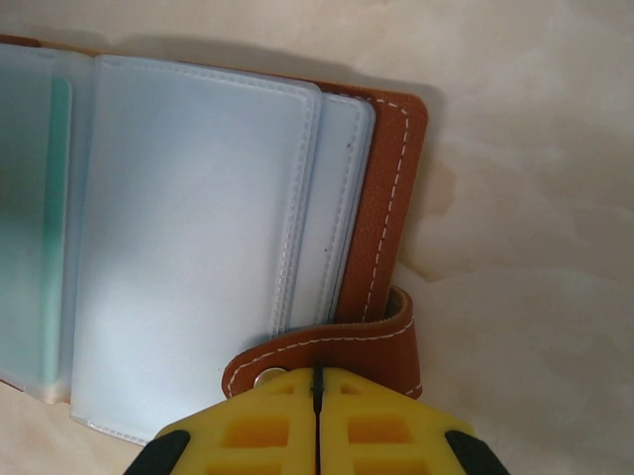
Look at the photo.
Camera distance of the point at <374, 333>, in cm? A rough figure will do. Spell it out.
Eight centimetres.

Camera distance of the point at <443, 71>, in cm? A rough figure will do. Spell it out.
Eight centimetres.

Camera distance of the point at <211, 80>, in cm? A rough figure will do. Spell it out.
Eight centimetres.

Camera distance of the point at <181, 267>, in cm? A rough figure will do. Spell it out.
Nine centimetres.

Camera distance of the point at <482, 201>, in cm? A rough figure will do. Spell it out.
Eight centimetres.

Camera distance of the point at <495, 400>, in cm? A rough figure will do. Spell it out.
Nine centimetres.

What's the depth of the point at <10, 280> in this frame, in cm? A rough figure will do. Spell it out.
Eleven centimetres.

